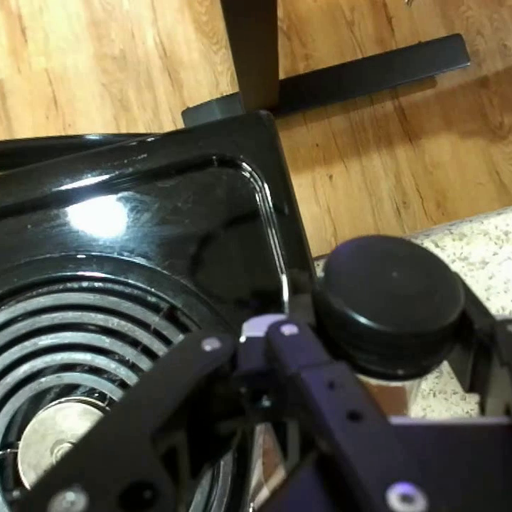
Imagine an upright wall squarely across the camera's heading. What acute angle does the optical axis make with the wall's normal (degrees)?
approx. 82 degrees
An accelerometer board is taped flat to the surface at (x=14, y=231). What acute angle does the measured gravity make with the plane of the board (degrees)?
approx. 88 degrees
